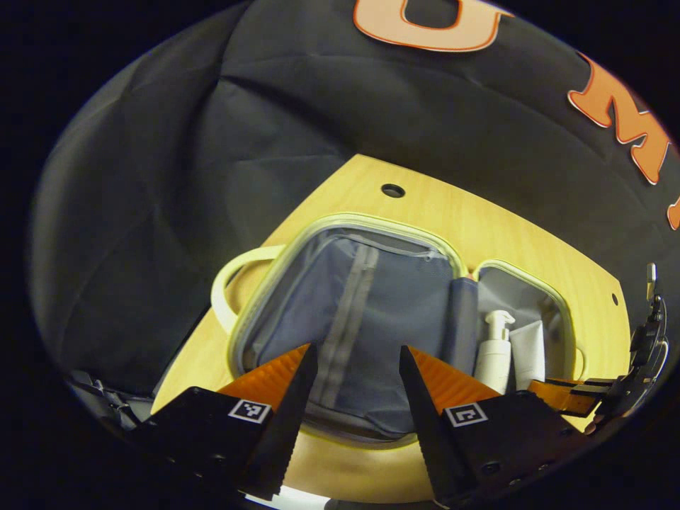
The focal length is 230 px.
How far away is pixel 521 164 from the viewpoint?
0.347 m

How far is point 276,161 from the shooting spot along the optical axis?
633 millimetres

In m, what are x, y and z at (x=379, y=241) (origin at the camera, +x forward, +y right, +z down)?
(0.365, 0.064, -0.024)

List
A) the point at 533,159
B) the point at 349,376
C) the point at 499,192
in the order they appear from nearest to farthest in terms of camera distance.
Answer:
the point at 349,376 → the point at 533,159 → the point at 499,192

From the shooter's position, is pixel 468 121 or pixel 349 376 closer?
pixel 349 376

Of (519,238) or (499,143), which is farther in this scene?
(519,238)

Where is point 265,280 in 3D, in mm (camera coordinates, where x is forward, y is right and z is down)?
(299, -104, 40)

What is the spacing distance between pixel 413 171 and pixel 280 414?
67.3cm

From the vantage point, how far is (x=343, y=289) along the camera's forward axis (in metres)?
0.330

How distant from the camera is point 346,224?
0.361 meters

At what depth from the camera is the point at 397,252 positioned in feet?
1.180

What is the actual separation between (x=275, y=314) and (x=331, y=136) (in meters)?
0.507

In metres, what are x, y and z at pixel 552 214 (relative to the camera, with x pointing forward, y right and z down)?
(0.400, 0.563, -0.130)

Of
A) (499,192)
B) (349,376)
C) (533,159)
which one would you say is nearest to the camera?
(349,376)

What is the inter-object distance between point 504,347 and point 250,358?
34.4 centimetres

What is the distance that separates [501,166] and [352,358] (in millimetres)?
530

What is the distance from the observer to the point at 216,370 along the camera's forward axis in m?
0.244

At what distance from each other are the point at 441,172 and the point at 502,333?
0.437m

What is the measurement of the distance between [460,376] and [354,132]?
57.4 cm

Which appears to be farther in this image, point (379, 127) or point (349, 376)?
point (379, 127)

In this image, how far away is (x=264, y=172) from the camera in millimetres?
658

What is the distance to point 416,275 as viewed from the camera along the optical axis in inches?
13.37

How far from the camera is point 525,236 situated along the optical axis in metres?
0.491
